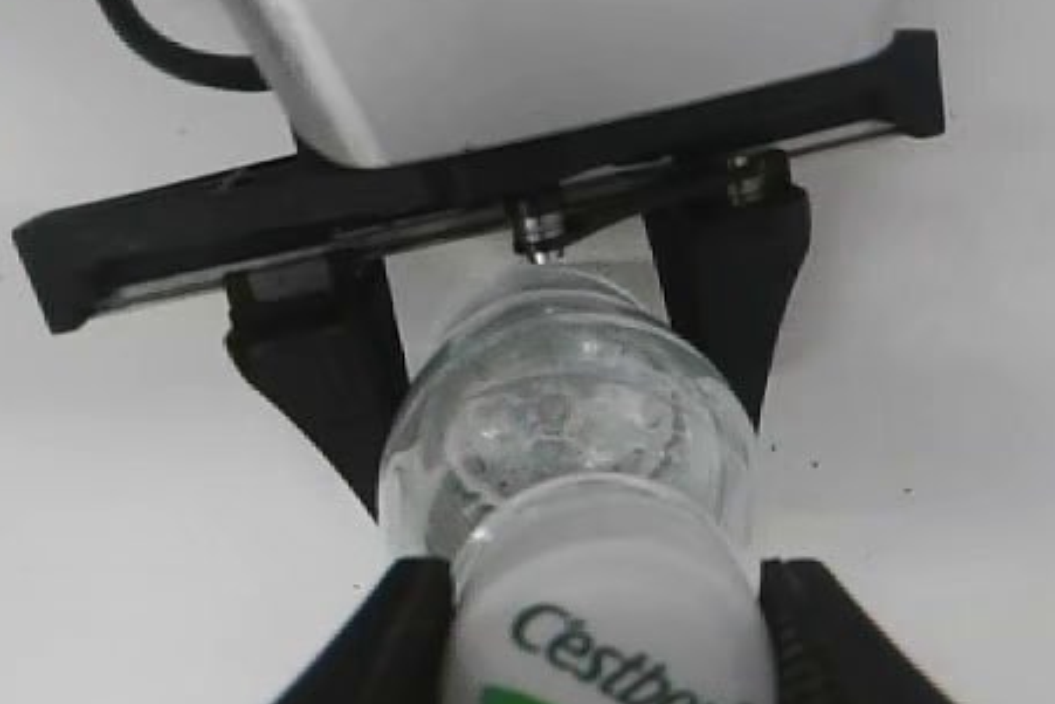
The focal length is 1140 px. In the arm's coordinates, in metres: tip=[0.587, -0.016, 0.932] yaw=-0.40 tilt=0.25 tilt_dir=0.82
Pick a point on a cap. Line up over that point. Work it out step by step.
Cap: pixel (607, 691)
Where the gripper would land: (610, 649)
Error right in the image: about -0.002 m
Error up in the image: about 0.003 m
Image right, in the arm's axes = (cos(yaw), sin(yaw)) = (cos(-0.40), sin(-0.40)) = (0.921, -0.389)
Image up, in the arm's axes = (-sin(yaw), cos(yaw)) = (0.389, 0.921)
Move = error right * image right + error up * image up = -0.002 * (0.921, -0.389) + 0.003 * (0.389, 0.921) = (-0.001, 0.004) m
New position = tip + move = (0.587, -0.016) + (-0.001, 0.004) = (0.586, -0.012) m
Distance to move = sqrt((-0.001)^2 + 0.004^2) = 0.004 m
Lined up before moving (within 0.02 m)? 0.004 < 0.02, so yes
